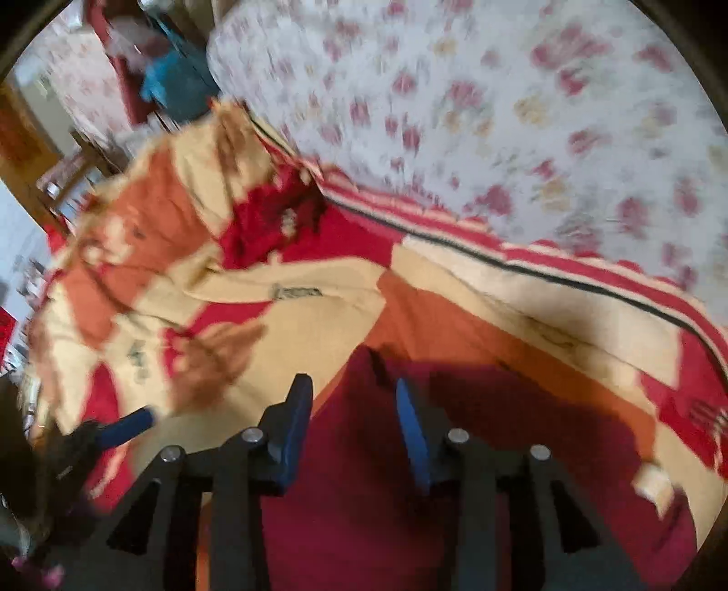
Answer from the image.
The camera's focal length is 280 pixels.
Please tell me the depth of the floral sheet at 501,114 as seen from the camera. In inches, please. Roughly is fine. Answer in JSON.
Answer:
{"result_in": 6}
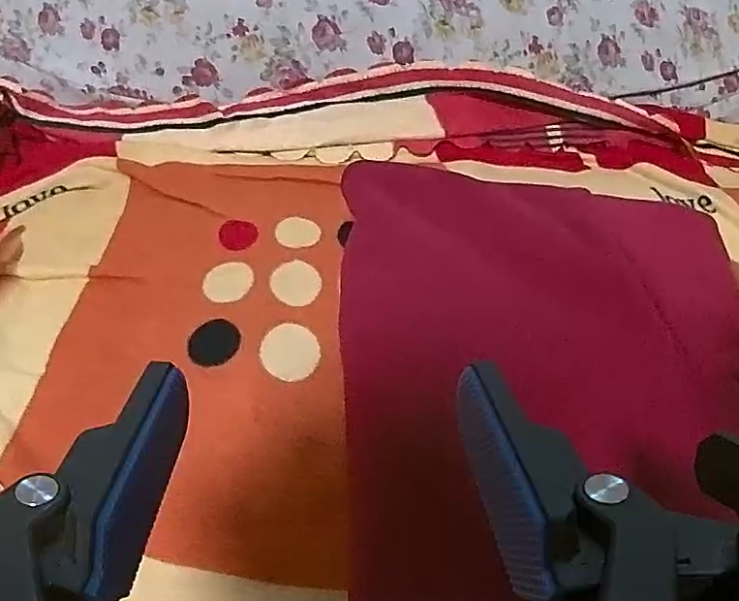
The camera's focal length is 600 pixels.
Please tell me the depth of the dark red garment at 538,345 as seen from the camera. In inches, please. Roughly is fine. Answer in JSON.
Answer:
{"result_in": 9}
